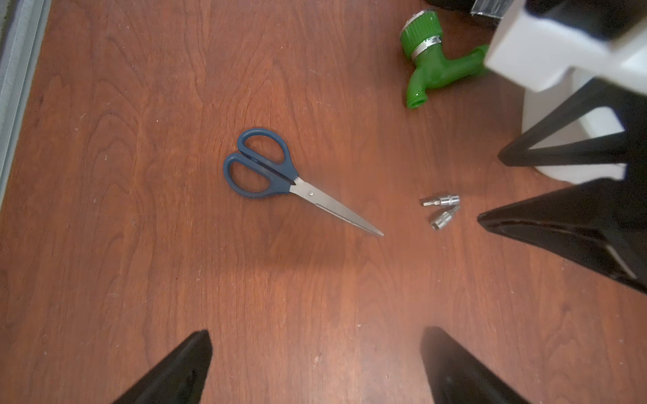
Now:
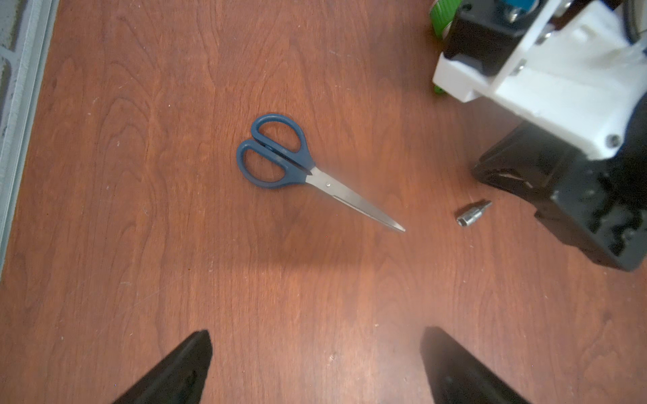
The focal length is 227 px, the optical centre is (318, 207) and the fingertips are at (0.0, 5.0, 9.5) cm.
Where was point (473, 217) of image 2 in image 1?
[445, 221]
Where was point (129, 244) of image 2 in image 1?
[116, 256]
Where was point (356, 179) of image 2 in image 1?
[337, 188]
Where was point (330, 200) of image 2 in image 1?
[313, 208]
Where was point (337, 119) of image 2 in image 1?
[318, 133]
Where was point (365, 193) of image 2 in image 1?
[346, 201]
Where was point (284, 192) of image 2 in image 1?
[269, 202]
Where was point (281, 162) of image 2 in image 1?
[266, 174]
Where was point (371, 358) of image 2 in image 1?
[355, 357]
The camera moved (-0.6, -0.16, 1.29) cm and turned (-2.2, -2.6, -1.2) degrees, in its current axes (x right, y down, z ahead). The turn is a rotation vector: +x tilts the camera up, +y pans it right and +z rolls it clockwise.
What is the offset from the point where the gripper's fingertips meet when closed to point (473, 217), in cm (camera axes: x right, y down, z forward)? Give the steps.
Same point in image 1: (445, 221)
Lens distortion: small
With the camera's turn undone = (445, 221) rotated by (2.2, 2.6, 1.2) degrees = (458, 215)
Disparity in x = 458 − 473 = -15 px
Pixels from centre = 458 − 318 = 140 px
Depth = (focal length × move right − pixels from centre × move ahead) ÷ disparity = (227 × (-0.6) − 140 × 1.29) ÷ (-15) = (-136.2 − 180.6) ÷ (-15) = -316.8 ÷ (-15) = 21.1 cm
Right of the camera ≈ 14.5 cm
Down from the camera ≈ 0.8 cm
Offset = (right, down, depth) − fingertips = (14.5, 0.8, 21.1) − (0.0, 5.0, 9.5) = (14.5, -4.2, 11.6) cm
Between the fingers? no
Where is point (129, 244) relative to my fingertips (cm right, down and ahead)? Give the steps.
Same point in image 1: (116, 256)
Lens distortion: small
With the camera's turn undone = (116, 256) rotated by (2.2, 2.6, 1.2) degrees = (134, 241)
Disparity in x = 134 − 129 = 5 px, too small to triangulate
Depth ≈ 21.1 cm
Right of the camera ≈ -17.6 cm
Down from the camera ≈ 3.2 cm
Offset = (right, down, depth) − fingertips = (-17.6, 3.2, 21.1) − (0.0, 5.0, 9.5) = (-17.6, -1.8, 11.6) cm
Between the fingers? no
